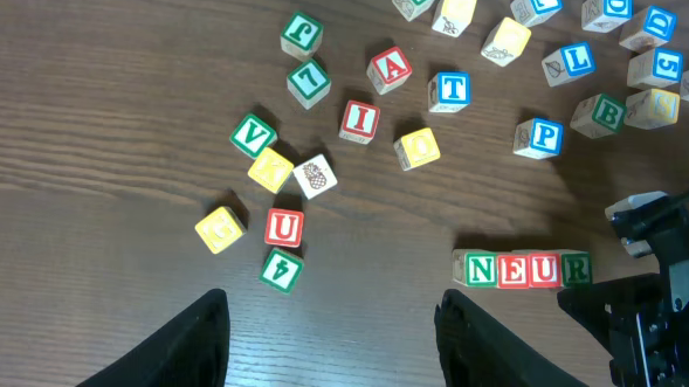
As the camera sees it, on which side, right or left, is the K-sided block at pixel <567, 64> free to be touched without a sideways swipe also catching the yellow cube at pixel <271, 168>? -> right
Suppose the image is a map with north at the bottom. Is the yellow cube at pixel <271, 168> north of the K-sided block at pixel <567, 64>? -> yes
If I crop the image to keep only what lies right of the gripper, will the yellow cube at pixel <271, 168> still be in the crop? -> no
